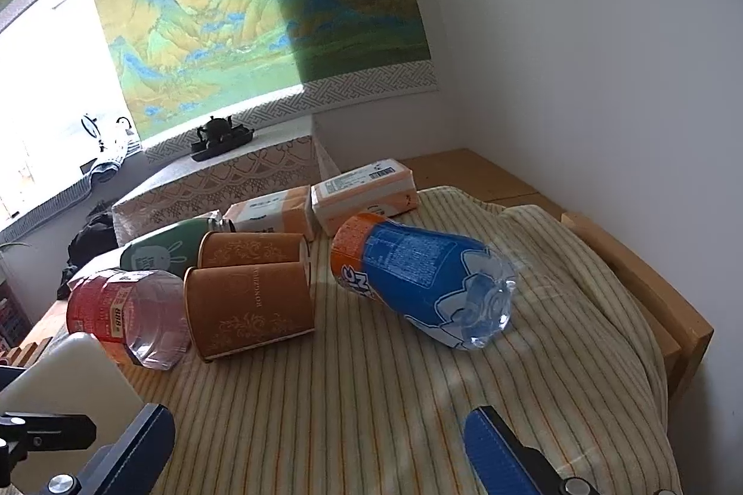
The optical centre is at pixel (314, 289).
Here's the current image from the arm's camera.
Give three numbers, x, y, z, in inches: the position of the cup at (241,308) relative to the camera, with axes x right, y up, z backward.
(-2.0, -0.1, -9.6)
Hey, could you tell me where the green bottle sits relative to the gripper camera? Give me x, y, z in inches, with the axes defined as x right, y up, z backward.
(-5.7, 2.1, -13.5)
